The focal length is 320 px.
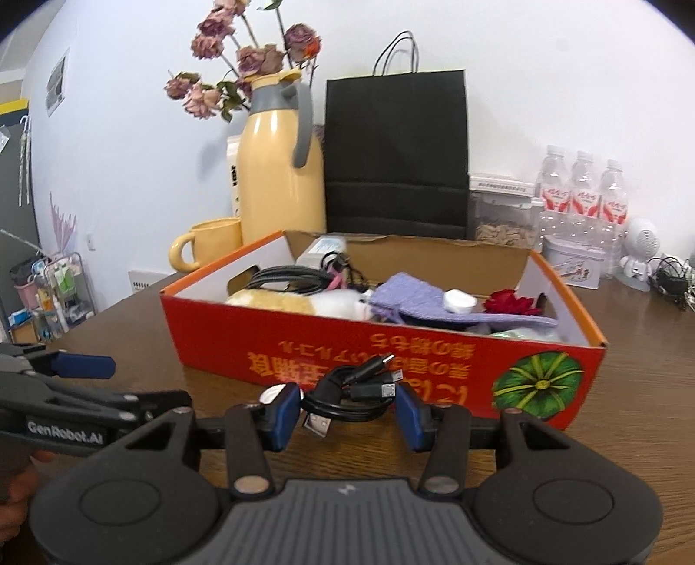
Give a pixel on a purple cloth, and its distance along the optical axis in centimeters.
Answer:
[408,291], 26.4 centimeters

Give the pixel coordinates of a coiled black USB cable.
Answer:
(347, 397)

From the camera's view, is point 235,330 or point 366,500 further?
point 235,330

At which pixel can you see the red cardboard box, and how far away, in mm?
(304, 343), 205 mm

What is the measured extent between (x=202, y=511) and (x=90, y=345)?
1.254 ft

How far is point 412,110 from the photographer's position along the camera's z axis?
0.44 m

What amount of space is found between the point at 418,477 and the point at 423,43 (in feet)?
2.27

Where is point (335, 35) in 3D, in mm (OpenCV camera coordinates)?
(-26, -593, 499)

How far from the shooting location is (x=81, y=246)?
4.088ft

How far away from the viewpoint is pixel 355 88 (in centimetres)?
46.4

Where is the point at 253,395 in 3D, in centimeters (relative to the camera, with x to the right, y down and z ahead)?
(-7.2, 6.2, 23.1)

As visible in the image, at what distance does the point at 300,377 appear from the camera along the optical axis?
0.22 metres

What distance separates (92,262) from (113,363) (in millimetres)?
1546

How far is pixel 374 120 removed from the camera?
0.47 meters

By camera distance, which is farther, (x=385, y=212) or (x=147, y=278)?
(x=147, y=278)

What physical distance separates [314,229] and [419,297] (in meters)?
0.27

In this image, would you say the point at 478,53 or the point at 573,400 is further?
the point at 478,53

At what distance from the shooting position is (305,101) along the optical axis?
1.181 feet

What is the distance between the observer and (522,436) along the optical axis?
71 millimetres

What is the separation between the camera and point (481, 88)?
460mm

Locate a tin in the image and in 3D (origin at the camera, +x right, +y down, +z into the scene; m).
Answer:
(573,260), at (0.353, -0.082, 0.411)

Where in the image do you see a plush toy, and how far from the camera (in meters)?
[295, 302], 0.248 meters
